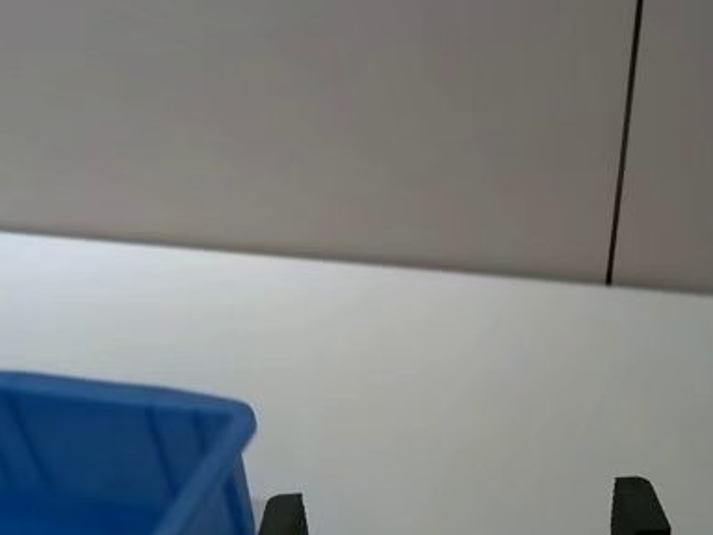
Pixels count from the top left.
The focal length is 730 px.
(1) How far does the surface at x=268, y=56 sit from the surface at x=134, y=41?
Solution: 10.0 cm
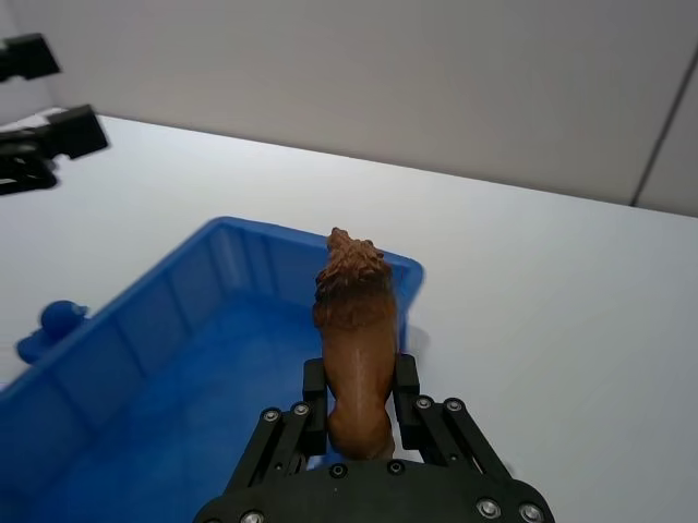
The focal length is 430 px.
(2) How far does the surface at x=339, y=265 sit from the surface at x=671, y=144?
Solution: 41.5 cm
